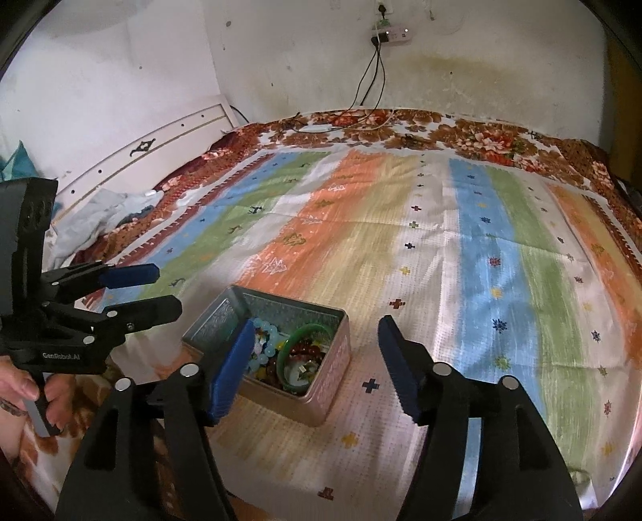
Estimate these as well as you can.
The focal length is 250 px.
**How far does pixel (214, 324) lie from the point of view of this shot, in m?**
Roughly 0.243 metres.

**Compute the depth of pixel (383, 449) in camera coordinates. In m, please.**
Roughly 0.158 metres.

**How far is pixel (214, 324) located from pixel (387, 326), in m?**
Roughly 0.202 metres.

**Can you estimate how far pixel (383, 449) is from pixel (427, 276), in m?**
Roughly 0.228 metres.

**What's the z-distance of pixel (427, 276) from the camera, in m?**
Roughly 0.314 metres.

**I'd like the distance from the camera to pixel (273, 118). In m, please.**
Roughly 1.165 metres.

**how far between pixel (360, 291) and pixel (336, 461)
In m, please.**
Roughly 0.208 metres.

